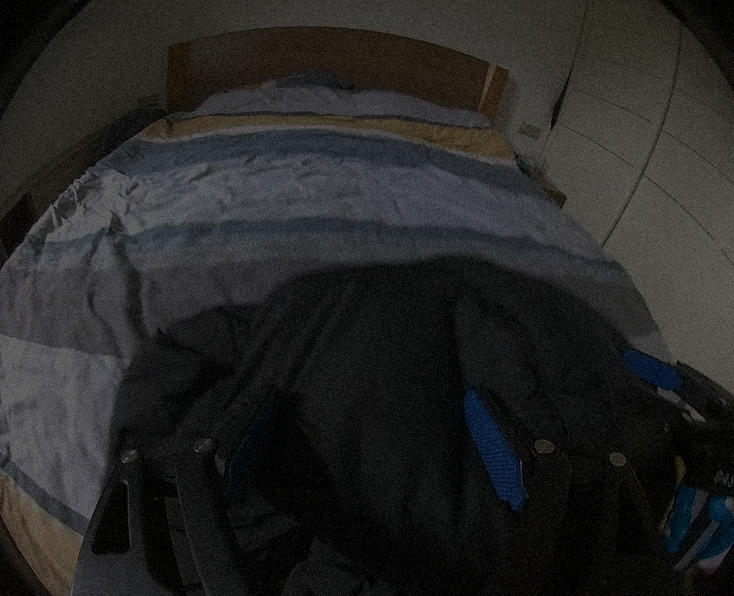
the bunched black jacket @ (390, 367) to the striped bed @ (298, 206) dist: 16.2 inches
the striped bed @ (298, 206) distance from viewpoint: 17.8 inches
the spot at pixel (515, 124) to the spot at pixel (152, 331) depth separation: 42.8 inches
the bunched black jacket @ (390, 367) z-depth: 4.9 inches
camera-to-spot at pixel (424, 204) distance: 21.2 inches
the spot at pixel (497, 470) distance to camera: 2.9 inches
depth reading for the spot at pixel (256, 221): 16.1 inches
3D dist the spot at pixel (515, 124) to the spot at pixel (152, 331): 78.8 inches
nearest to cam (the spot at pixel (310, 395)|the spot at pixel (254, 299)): the spot at pixel (310, 395)
